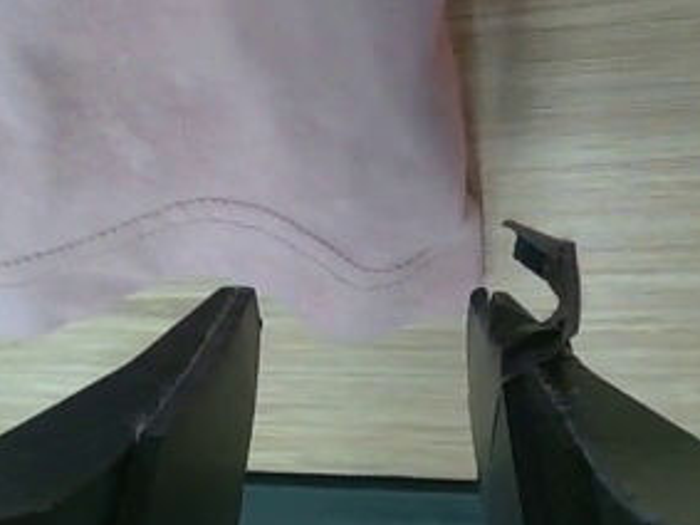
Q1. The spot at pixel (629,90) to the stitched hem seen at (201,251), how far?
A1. It's about 90 millimeters.

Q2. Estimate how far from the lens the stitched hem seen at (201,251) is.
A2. About 198 millimeters.

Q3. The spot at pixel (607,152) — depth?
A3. It's 170 millimeters away.

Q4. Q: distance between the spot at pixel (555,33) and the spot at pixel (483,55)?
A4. Just about 13 millimeters.

